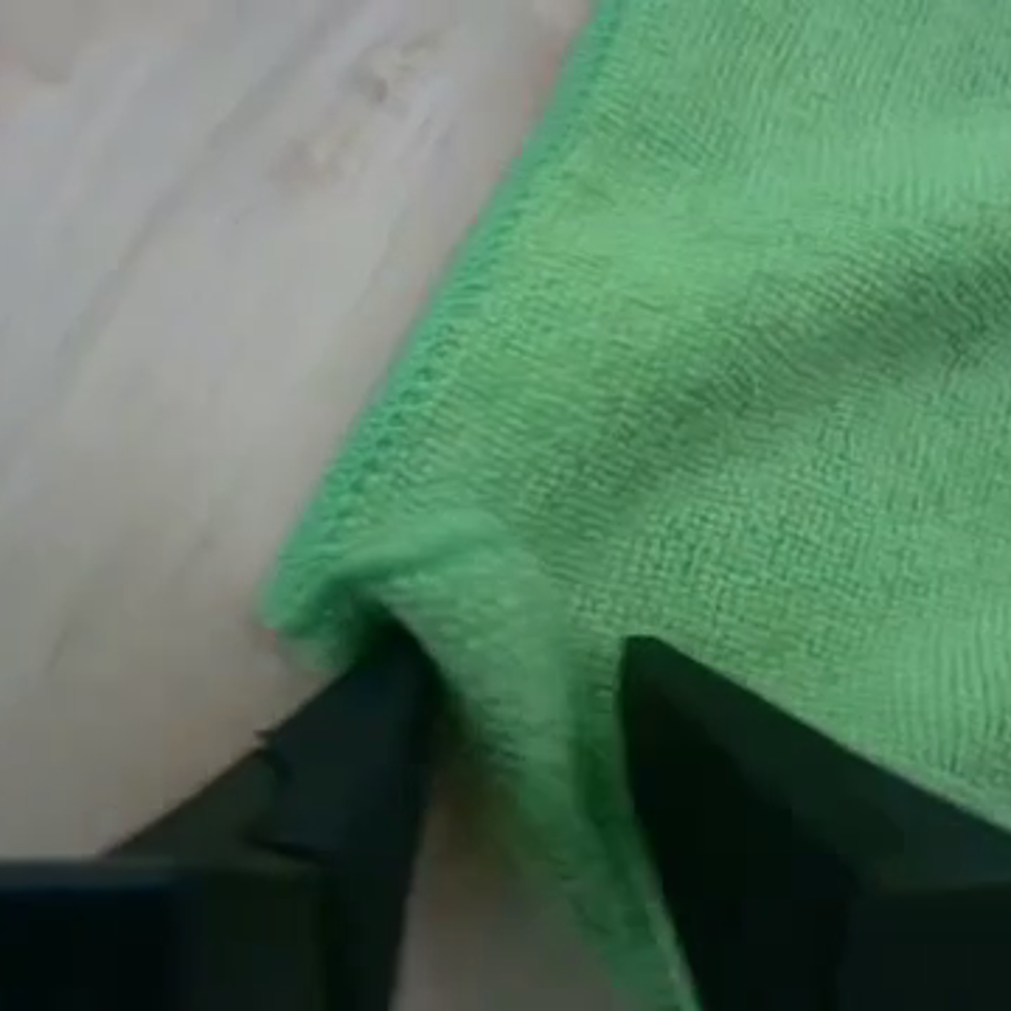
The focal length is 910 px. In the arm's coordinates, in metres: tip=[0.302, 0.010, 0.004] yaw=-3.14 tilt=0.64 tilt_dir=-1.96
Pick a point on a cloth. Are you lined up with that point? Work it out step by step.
Cloth: pixel (501, 661)
Going straight down, the gripper lands at: (524, 673)
Gap right in the picture ≈ -0.007 m
Gap up in the picture ≈ 0.001 m
Picture right, in the arm's axes = (cos(yaw), sin(yaw)) = (cos(-3.14), sin(-3.14)) = (-1.000, -0.002)
Picture up, in the arm's axes = (-sin(yaw), cos(yaw)) = (0.002, -1.000)
Move = gap right × picture right + gap up × picture up = -0.007 × (-1.000, -0.002) + 0.001 × (0.002, -1.000) = (0.007, -0.001) m
Target = tip + move = (0.302, 0.010) + (0.007, -0.001) = (0.309, 0.009) m
Distance to move = √(0.007² + (-0.001)²) = 0.007 m
Lined up (within 0.02 m)? 0.007 < 0.02, so yes
